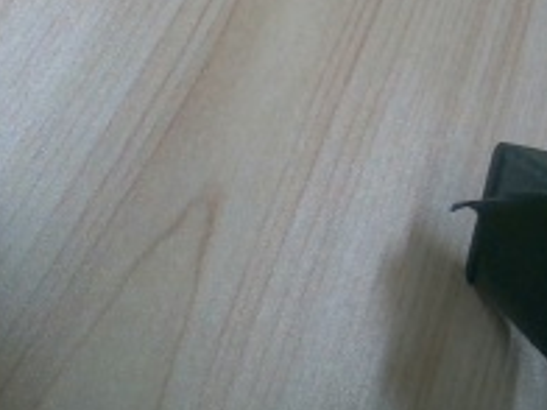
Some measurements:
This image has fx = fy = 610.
From where this photo was taken, how far away is point <406, 48>? No need to be exact. Reply in plain English.

Measured from the camera, point <406, 48> is 0.12 m away.

What's the camera's distance to point <258, 288>? No need to be exact. Reply in plain English.

The range from the camera to point <258, 288> is 0.10 m.

Estimate how far from the lens point <132, 193> is. No need to be exact. Reply in plain English.

Relative to the camera, point <132, 193> sits at a depth of 0.10 m.

Please tell me the depth of point <68, 135> as seen from the camera. No need to be exact. Reply in plain English.

Seen from the camera, point <68, 135> lies at a depth of 0.10 m.

